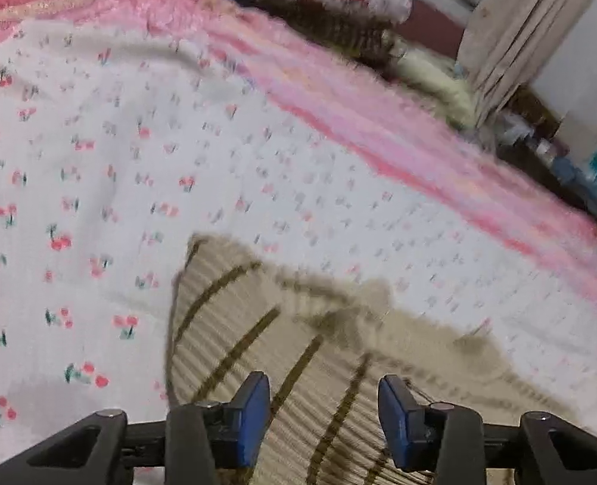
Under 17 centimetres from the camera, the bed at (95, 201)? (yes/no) no
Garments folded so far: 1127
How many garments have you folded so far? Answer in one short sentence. I have folded 1127 garments so far.
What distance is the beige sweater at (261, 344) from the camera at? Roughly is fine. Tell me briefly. Roughly 20 centimetres.
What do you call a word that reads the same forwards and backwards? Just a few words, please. A palindrome
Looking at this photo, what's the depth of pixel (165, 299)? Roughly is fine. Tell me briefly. 23 centimetres.
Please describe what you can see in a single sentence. A beige striped knitted garment lies on a white sheet with a small red cherry print and a pink border, with my dark gripper fingers at the bottom and some blurry items in the background.
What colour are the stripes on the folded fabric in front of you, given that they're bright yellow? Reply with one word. Brown
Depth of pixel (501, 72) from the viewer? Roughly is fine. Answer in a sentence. Its depth is about 188 centimetres.
